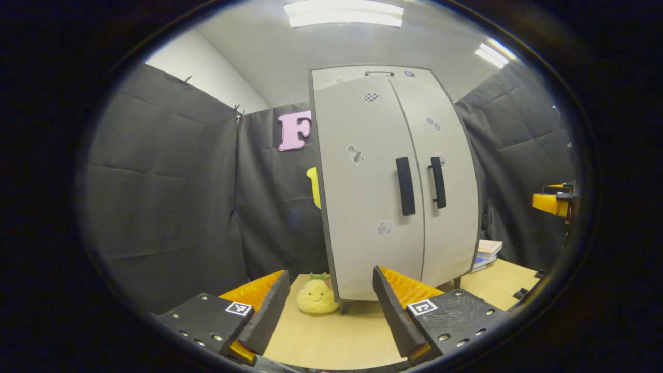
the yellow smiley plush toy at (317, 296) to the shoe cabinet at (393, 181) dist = 62 cm
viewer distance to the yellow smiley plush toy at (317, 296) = 58 cm
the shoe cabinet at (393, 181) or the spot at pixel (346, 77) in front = the shoe cabinet at (393, 181)
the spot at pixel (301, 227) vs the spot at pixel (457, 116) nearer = the spot at pixel (457, 116)
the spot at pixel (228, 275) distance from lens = 75 cm
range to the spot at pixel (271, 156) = 116 cm
